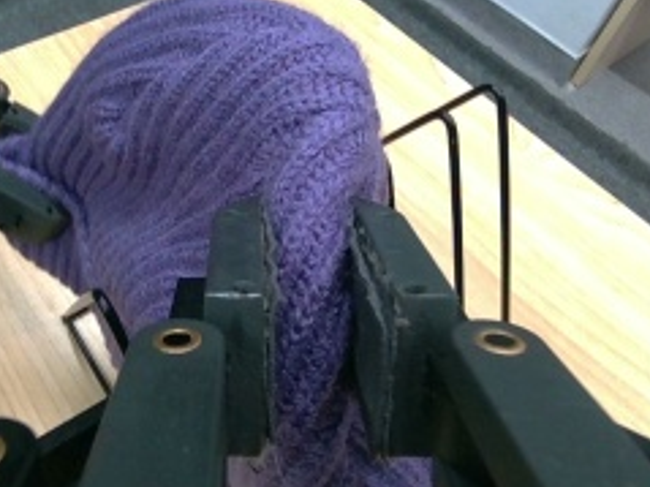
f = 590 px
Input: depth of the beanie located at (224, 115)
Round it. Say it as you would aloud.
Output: twelve centimetres
